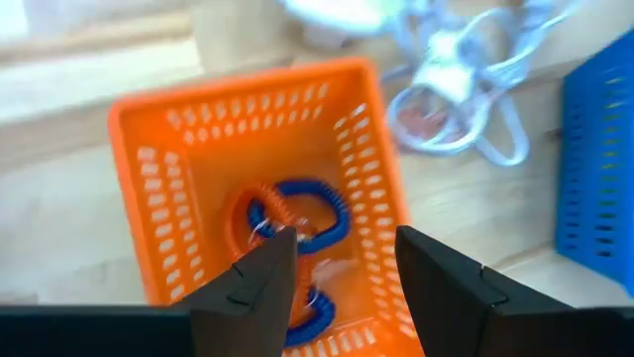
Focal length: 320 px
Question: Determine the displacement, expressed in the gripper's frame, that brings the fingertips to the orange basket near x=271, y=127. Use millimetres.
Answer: 37 left, then 22 up, then 83 forward

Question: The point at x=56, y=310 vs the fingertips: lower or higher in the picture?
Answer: lower

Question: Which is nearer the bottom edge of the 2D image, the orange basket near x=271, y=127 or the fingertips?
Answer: the fingertips

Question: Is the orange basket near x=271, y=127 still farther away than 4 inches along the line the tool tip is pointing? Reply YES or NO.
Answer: NO

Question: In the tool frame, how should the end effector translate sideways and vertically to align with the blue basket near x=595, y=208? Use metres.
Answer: 0.150 right, then 0.023 down

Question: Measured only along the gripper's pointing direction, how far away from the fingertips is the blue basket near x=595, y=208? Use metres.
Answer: 0.072

